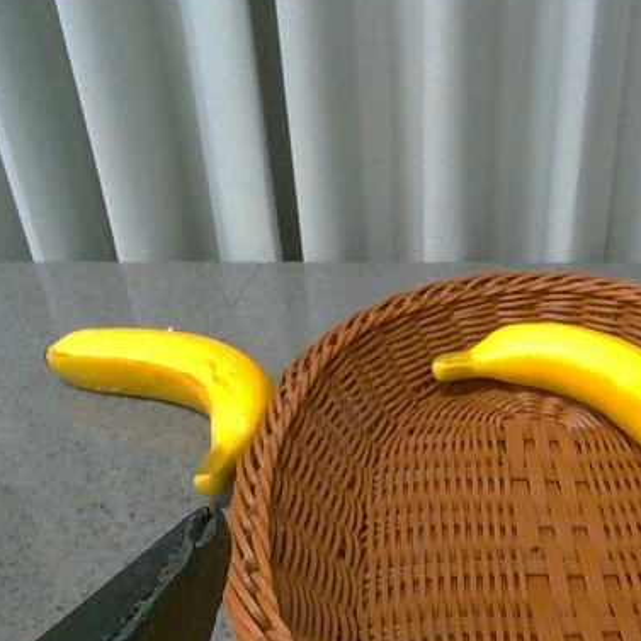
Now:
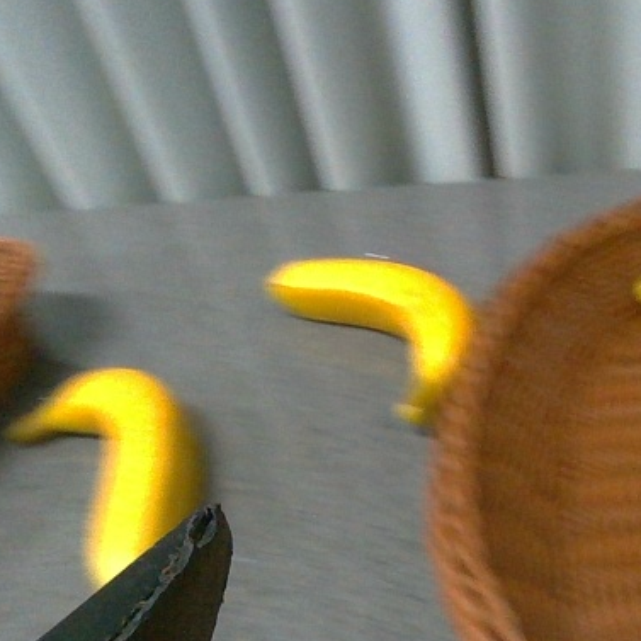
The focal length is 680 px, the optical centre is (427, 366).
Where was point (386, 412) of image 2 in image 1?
[178, 484]
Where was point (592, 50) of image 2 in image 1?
[387, 153]
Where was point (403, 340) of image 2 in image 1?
[196, 412]
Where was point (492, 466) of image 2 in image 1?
[292, 526]
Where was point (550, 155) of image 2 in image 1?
[347, 244]
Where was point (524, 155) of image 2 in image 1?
[324, 242]
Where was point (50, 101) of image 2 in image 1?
out of view
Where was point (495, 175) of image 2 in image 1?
[296, 259]
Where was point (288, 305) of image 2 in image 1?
[66, 374]
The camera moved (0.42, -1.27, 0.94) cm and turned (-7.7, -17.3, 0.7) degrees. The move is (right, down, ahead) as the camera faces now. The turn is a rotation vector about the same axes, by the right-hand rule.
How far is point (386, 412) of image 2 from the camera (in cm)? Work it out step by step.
In image 1: (178, 484)
Lens distortion: small
With the camera's turn undone = (178, 484) rotated by (7.7, 17.3, -0.7) degrees = (396, 388)
Parallax in y = 388 - 412 = -24 px
Pixels from centre = 388 - 366 = 22 px
Depth = (focal length * move down - pixels from centre * move ahead) / parallax = (680 * (-1.27) - 22 * 0.94) / (-24) = (-863.6 - 20.68) / (-24) = -884.28 / (-24) = 36.8 cm
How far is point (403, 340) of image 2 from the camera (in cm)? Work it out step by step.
In image 1: (196, 412)
Lens distortion: small
With the camera's turn undone = (196, 412) rotated by (7.7, 17.3, -0.7) degrees = (410, 321)
Parallax in y = 321 - 340 = -19 px
Pixels from centre = 321 - 366 = -45 px
Depth = (focal length * move down - pixels from centre * move ahead) / parallax = (680 * (-1.27) - (-45) * 0.94) / (-19) = (-863.6 - (-42.3)) / (-19) = -821.3 / (-19) = 43.2 cm
